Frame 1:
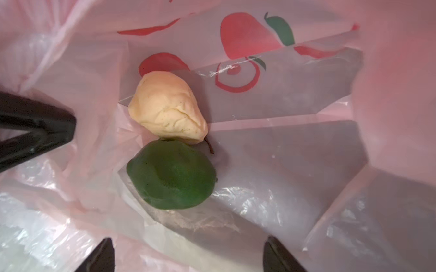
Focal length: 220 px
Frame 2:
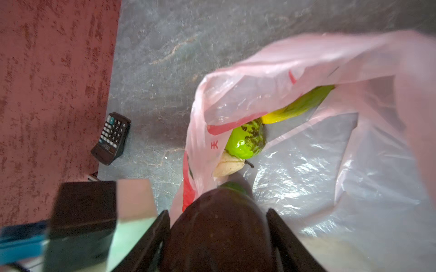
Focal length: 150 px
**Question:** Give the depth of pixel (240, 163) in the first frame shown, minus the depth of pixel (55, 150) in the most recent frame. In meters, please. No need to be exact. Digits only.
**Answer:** -0.27

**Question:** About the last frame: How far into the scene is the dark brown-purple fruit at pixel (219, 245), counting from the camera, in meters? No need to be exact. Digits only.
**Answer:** 0.06

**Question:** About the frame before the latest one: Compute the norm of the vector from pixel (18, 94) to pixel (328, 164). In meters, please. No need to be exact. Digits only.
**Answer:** 0.26

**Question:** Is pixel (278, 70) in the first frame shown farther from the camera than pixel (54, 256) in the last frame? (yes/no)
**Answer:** yes

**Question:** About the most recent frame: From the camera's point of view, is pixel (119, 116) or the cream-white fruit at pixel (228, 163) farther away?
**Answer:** pixel (119, 116)

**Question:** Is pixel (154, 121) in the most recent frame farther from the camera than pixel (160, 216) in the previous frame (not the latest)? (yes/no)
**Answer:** yes

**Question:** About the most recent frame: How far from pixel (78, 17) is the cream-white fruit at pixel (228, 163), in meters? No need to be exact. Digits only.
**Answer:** 0.69

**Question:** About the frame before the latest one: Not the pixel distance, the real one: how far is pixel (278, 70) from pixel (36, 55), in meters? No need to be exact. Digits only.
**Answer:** 0.24

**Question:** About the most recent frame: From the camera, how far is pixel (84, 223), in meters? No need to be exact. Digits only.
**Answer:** 0.07

